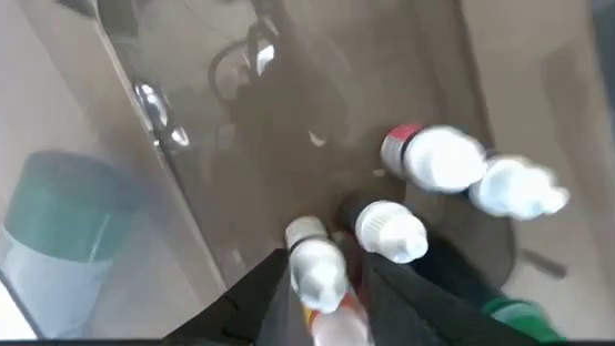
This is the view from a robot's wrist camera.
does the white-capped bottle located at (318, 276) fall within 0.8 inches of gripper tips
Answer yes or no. Yes.
